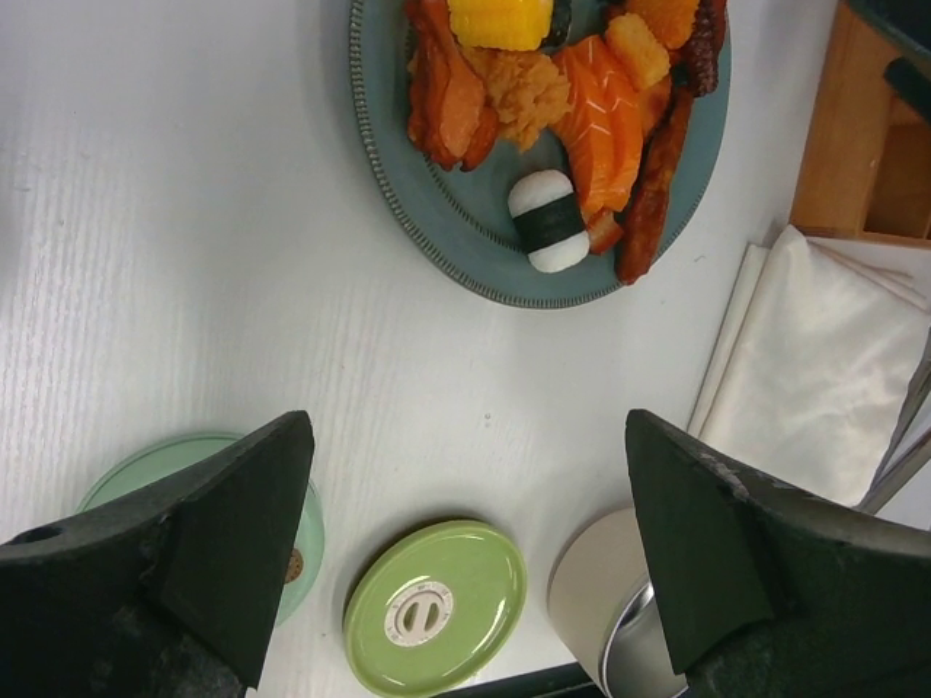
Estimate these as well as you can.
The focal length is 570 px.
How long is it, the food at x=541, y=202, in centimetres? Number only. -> 4.7
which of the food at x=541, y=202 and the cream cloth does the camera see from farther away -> cream cloth
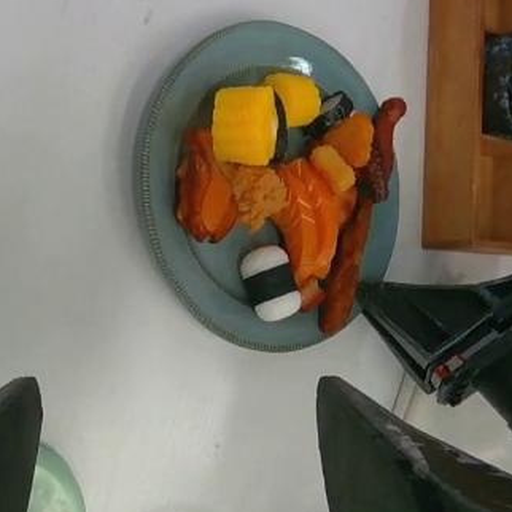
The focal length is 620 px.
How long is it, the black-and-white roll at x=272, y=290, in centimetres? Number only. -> 4.7
